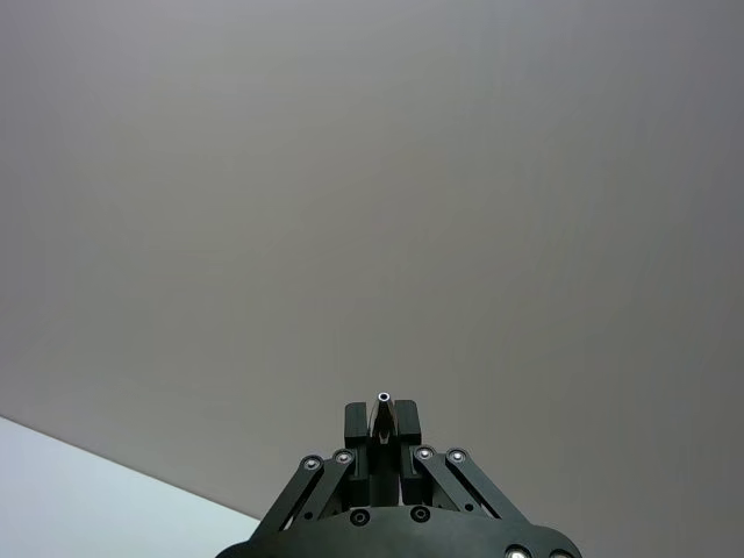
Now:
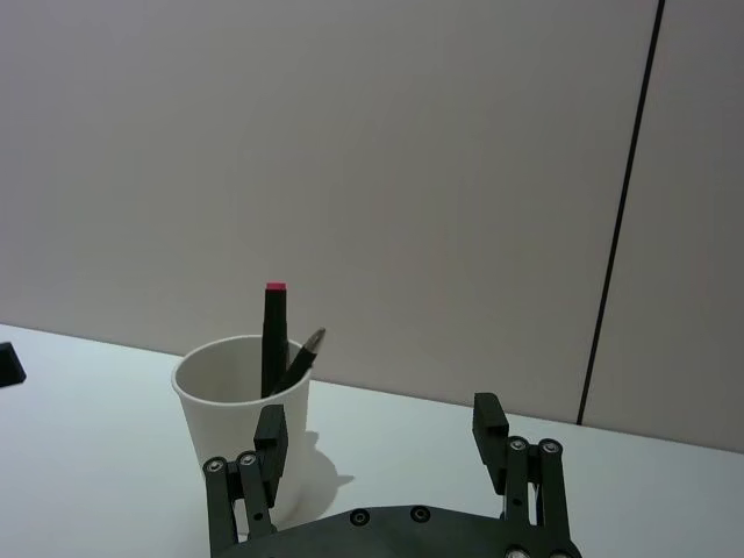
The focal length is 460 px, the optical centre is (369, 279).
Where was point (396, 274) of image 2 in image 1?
[514, 475]
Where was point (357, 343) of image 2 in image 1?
hidden
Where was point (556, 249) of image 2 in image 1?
[721, 485]
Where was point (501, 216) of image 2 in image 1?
[651, 435]
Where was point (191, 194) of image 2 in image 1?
[292, 350]
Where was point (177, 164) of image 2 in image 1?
[283, 318]
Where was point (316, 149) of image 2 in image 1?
[438, 328]
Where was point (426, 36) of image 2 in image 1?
[578, 236]
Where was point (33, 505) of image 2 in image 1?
out of view
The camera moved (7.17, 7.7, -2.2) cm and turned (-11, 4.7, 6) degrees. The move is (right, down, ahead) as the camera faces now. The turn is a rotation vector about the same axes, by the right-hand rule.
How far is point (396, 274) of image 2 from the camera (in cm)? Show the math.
In image 1: (514, 475)
Lens distortion: small
Without the rotation = (514, 475) rotated by (11, -4.7, -6) degrees = (480, 362)
Disparity in y = 362 - 274 = 88 px
Pixels from centre = 362 - 279 = 83 px
Depth = (focal length * move down - pixels from centre * move ahead) / disparity = (460 * 7.7 - 83 * (-2.2)) / 88 = (3542 - (-182.6)) / 88 = 3724.6 / 88 = 42.3 cm
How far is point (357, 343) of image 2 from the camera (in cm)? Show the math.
In image 1: hidden, so can't triangulate
Depth ~ 45.6 cm
